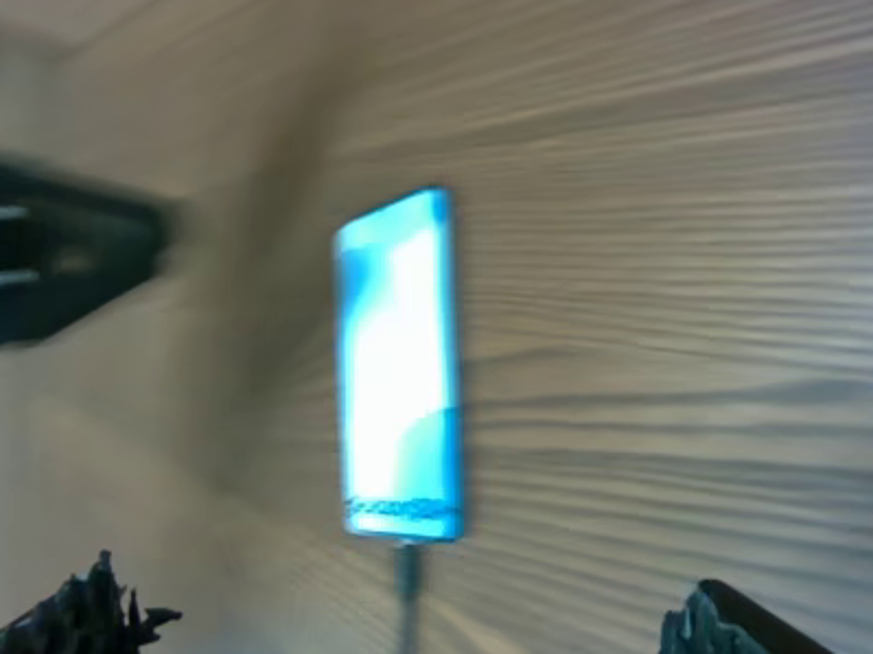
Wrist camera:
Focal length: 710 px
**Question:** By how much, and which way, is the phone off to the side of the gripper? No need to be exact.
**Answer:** 14 mm left

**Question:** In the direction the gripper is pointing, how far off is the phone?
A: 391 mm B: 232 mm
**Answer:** B

